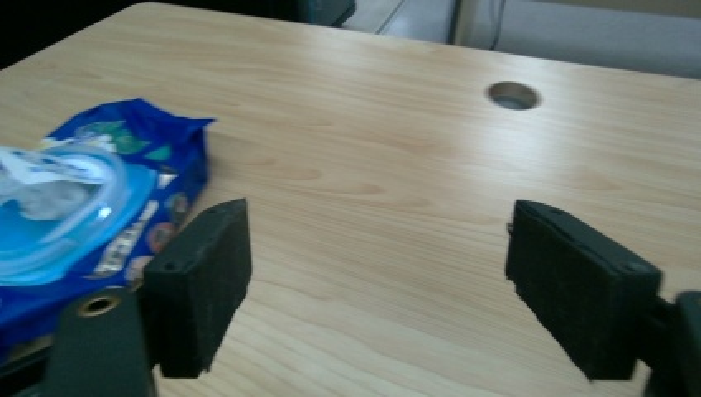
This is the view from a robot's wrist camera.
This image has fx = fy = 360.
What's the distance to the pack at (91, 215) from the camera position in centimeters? 22.5 cm
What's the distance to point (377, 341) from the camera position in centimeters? 19.7 cm
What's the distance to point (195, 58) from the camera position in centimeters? 41.7 cm
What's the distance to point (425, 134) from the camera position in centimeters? 31.2 cm
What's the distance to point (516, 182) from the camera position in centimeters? 27.1 cm
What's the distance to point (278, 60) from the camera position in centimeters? 40.7 cm
